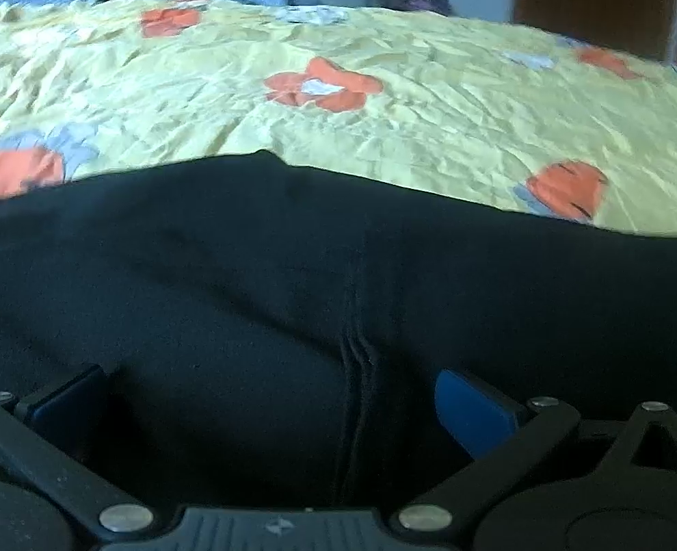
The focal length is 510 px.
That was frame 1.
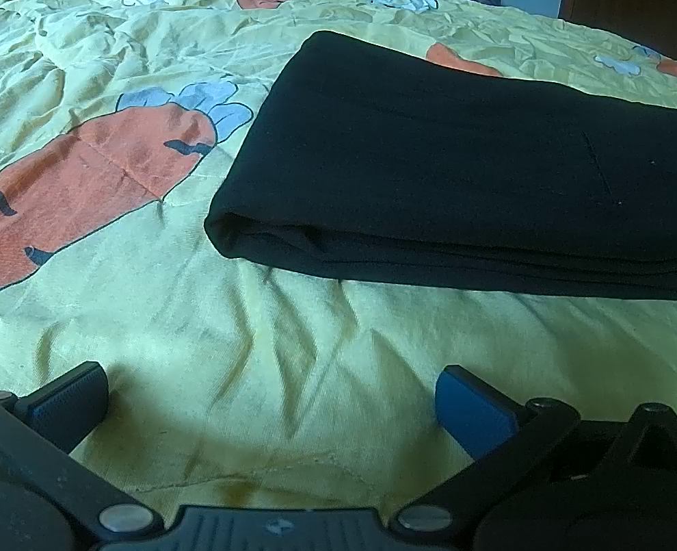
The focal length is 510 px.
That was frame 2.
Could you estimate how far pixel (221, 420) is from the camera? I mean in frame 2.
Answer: about 13.2 cm
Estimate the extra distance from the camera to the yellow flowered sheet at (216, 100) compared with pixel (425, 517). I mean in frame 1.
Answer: about 28.6 cm
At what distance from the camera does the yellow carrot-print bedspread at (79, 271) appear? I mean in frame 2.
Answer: about 17.2 cm
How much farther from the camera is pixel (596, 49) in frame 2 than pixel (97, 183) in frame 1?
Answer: 31.9 cm
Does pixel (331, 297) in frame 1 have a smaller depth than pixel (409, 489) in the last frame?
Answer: nope
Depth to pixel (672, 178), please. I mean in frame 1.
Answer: about 30.8 cm
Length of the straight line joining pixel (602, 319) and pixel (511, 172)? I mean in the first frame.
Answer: about 13.9 cm
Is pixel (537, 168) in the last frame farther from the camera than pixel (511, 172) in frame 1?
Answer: nope
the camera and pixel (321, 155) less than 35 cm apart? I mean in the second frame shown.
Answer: yep
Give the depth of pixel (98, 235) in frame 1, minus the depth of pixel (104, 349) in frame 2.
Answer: 4.2 cm
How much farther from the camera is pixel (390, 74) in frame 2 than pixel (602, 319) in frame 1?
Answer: 10.1 cm
